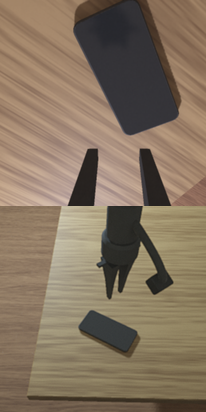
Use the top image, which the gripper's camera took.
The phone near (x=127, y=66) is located 0.129 meters from the end effector's fingertips.
